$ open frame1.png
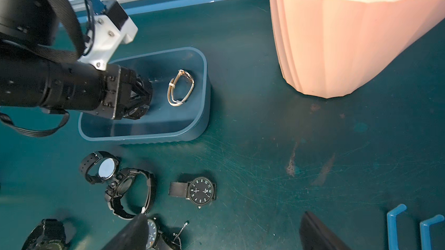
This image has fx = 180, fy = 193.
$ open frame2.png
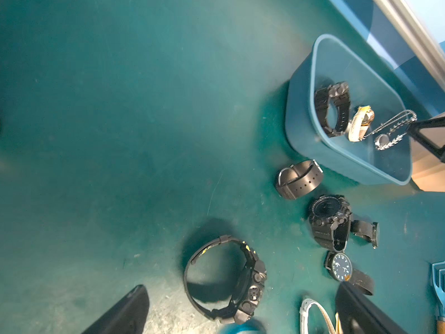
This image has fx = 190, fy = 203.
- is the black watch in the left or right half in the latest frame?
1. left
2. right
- 2
